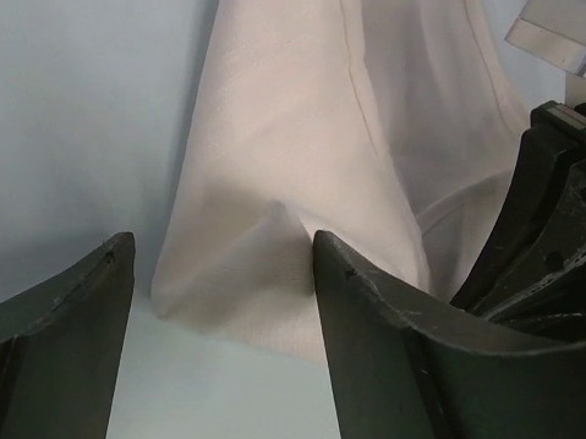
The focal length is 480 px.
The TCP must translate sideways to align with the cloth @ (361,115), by 6 cm to the right.
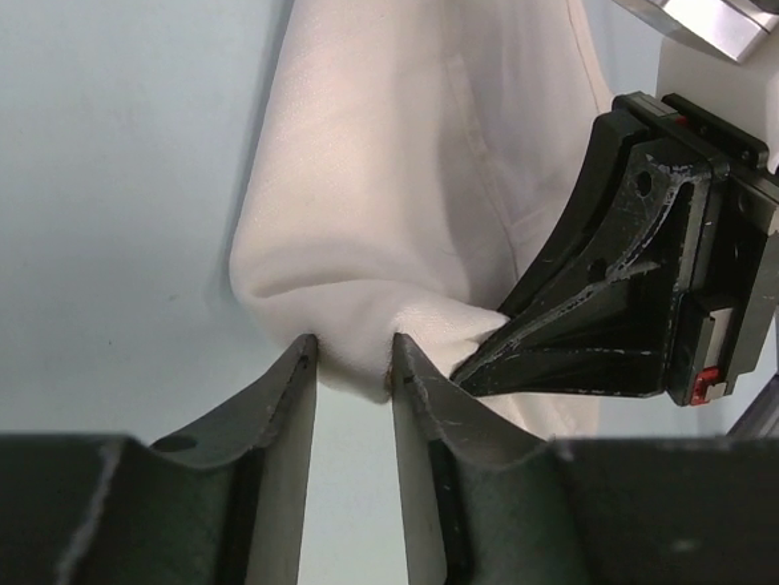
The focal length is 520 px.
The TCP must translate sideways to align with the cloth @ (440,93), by 4 cm to the right.
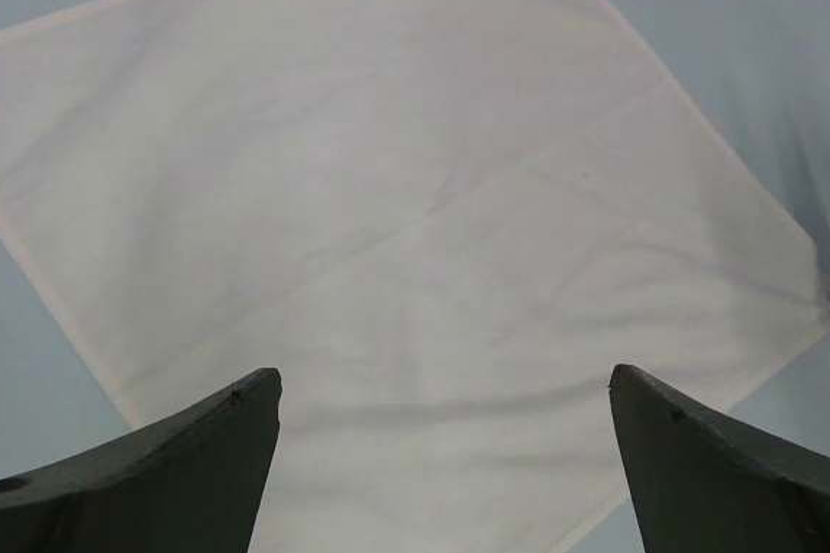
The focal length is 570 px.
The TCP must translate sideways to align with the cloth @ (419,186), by 2 cm to the left.
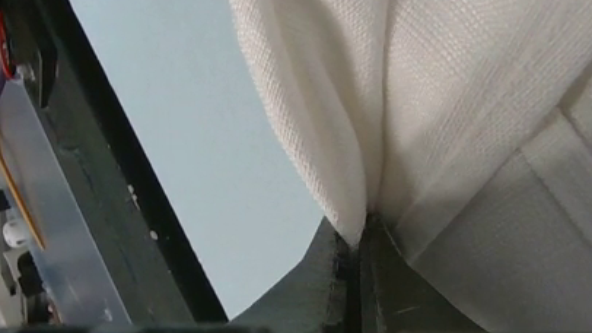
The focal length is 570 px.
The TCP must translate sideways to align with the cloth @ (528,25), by 3 cm to the right.
